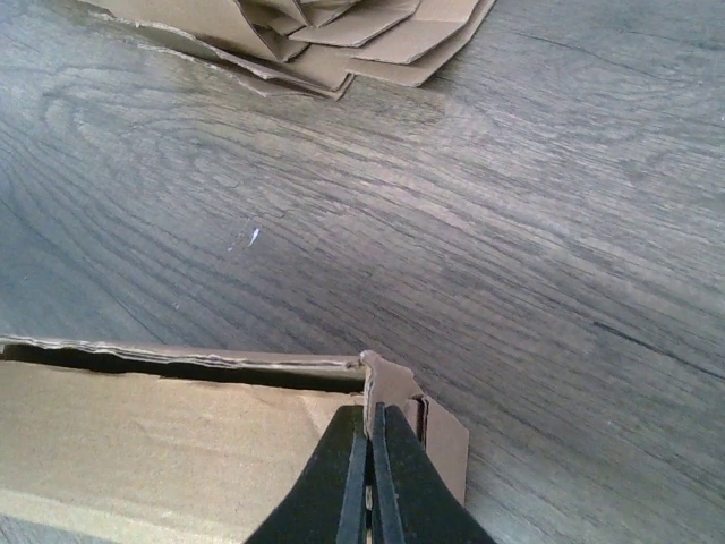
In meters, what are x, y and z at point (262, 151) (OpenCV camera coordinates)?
(-0.065, -0.080, 0.292)

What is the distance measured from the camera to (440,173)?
0.244m

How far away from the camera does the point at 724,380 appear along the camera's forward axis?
17.2 cm

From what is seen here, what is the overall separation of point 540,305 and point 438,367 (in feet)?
0.181

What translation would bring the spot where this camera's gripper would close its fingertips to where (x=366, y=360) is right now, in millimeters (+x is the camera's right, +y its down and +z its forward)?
(0, -15, 0)

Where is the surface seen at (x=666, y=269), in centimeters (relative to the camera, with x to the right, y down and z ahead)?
(13.5, -0.1, 19.2)

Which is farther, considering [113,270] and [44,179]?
[44,179]

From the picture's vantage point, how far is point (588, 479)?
17.5 centimetres

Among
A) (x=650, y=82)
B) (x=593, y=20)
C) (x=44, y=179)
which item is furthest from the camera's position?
(x=44, y=179)

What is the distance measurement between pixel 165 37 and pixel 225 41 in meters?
0.039

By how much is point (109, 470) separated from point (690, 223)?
244mm

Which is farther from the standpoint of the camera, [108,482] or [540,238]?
[540,238]

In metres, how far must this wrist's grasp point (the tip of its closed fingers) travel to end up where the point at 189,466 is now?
0.056

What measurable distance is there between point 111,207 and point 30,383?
0.684 ft

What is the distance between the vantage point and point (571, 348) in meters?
0.193

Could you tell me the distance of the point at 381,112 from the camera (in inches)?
10.73

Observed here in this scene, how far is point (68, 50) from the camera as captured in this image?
0.417 metres

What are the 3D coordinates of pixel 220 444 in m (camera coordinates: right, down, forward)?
(-0.038, 0.046, 0.118)

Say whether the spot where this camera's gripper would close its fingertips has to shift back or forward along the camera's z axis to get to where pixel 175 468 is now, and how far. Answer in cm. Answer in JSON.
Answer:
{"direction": "forward", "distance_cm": 2.5}

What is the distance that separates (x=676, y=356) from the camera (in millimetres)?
180

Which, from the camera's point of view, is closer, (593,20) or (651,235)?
(651,235)

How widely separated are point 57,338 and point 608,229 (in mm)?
336

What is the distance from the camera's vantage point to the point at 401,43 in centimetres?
25.5

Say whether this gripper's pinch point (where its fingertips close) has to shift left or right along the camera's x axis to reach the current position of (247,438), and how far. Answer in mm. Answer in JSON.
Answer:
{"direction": "left", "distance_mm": 31}

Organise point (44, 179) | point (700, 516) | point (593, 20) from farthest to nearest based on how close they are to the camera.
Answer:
point (44, 179) > point (593, 20) > point (700, 516)

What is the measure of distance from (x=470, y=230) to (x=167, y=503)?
0.175 metres

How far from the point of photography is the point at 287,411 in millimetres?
115
